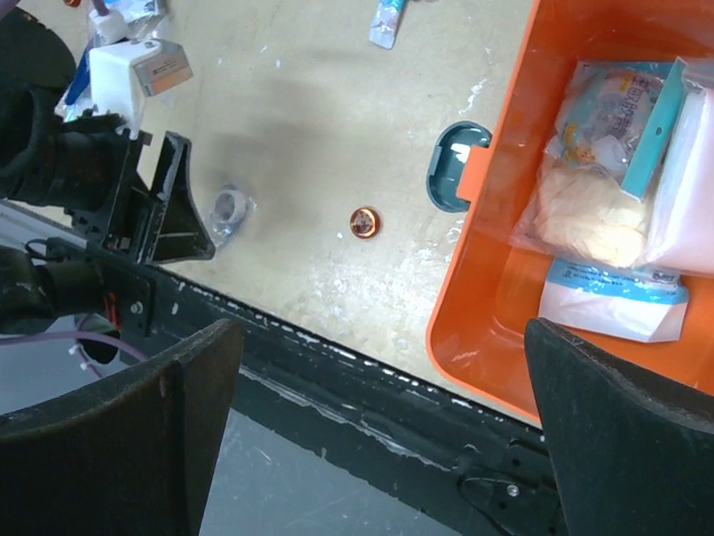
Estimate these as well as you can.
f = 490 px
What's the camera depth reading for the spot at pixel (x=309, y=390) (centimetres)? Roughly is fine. 47 centimetres
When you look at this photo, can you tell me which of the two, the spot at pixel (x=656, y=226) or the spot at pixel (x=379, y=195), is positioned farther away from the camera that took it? the spot at pixel (x=379, y=195)
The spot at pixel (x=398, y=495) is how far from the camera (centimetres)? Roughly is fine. 42 centimetres
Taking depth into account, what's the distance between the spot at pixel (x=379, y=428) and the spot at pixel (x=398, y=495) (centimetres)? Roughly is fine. 6 centimetres
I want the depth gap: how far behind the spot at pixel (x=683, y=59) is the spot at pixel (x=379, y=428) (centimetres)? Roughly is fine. 16 centimetres
